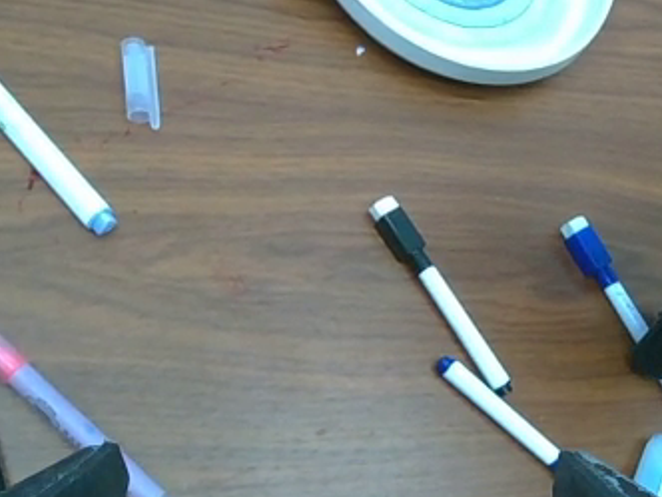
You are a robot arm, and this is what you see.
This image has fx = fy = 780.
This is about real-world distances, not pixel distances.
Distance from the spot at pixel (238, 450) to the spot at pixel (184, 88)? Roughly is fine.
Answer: Measured point to point, the spot at pixel (184, 88) and the spot at pixel (238, 450) are 18cm apart.
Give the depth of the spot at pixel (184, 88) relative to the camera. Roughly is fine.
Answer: The camera sees the spot at pixel (184, 88) at a depth of 39cm.
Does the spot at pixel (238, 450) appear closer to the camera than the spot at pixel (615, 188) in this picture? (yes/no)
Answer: yes
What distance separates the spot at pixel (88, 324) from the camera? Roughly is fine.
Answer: The depth of the spot at pixel (88, 324) is 33cm.
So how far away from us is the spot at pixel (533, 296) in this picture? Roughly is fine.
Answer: The range from the camera to the spot at pixel (533, 296) is 39cm.
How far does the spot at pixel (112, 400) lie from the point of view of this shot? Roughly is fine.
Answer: The camera sees the spot at pixel (112, 400) at a depth of 32cm.
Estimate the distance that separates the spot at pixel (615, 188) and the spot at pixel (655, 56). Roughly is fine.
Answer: Straight-line distance, the spot at pixel (615, 188) to the spot at pixel (655, 56): 11cm.
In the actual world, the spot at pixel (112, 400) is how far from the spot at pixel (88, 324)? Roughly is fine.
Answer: The straight-line distance between the spot at pixel (112, 400) and the spot at pixel (88, 324) is 3cm.
